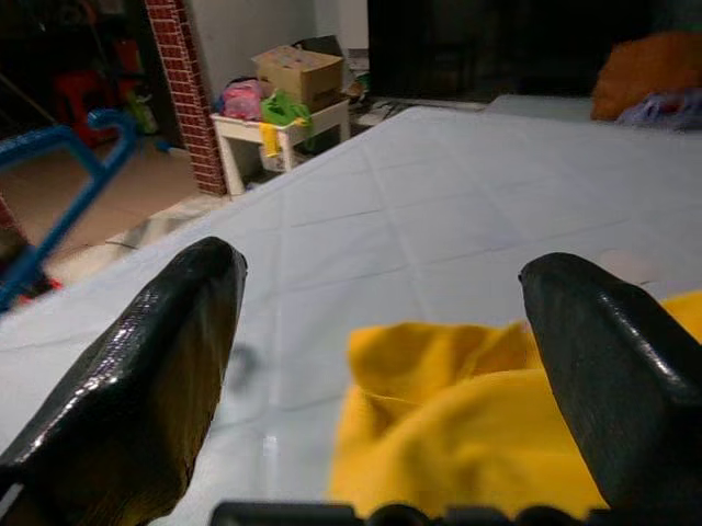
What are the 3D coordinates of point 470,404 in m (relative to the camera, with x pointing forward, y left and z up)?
(0.179, -0.048, -0.059)

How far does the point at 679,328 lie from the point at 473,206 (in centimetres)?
40.7

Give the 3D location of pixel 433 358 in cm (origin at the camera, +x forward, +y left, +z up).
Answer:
(25.3, -4.7, -5.6)

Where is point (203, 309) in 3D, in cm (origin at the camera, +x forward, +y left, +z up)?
(7.5, 2.5, -0.8)

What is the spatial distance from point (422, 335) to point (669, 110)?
1329mm

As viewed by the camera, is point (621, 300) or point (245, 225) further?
point (245, 225)

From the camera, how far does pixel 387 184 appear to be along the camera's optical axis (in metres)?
0.52

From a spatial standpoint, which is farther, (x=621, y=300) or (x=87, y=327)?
(x=87, y=327)

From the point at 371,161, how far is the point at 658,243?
1.095 feet

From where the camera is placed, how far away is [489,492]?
153 millimetres

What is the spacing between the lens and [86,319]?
1.095 feet

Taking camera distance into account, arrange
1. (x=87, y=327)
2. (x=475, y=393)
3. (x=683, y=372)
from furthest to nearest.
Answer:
(x=87, y=327) > (x=475, y=393) > (x=683, y=372)

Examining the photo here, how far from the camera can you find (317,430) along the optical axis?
245 millimetres

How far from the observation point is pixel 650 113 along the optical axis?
1209mm

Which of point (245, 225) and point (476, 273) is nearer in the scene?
point (476, 273)

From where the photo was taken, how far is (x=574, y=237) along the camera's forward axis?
1.321ft

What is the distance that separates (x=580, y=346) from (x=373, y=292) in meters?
0.27

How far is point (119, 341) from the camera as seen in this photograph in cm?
6.3

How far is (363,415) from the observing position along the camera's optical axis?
23.6 centimetres

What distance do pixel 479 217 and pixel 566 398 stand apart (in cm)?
37.2

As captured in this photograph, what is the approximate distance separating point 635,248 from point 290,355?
30.9 centimetres

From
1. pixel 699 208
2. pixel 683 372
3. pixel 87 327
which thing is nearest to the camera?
pixel 683 372

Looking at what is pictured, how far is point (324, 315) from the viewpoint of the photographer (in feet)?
1.07
